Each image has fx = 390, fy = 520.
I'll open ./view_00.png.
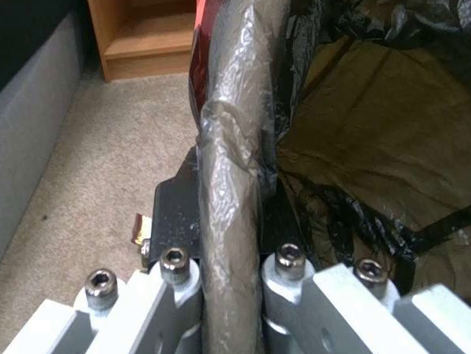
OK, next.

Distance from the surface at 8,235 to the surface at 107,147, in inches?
9.2 inches.
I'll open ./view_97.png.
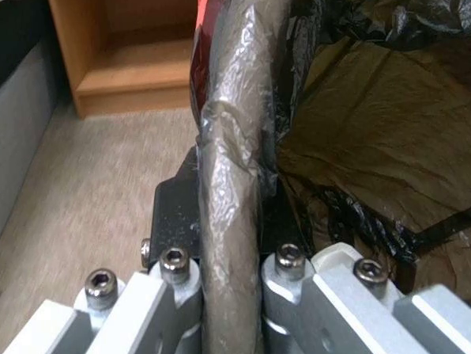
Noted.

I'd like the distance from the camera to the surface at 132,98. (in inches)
37.5 inches.
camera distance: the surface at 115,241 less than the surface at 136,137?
Yes.
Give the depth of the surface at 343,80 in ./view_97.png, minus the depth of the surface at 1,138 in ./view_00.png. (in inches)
-17.2 inches.
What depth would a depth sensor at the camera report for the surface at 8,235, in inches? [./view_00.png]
26.4 inches.
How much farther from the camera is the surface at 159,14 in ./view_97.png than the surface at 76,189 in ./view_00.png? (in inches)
16.2 inches.
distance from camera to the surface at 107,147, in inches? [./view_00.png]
31.6 inches.
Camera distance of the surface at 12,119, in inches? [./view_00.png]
27.3 inches.
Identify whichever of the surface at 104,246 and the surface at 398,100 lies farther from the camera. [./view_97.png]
The surface at 104,246.
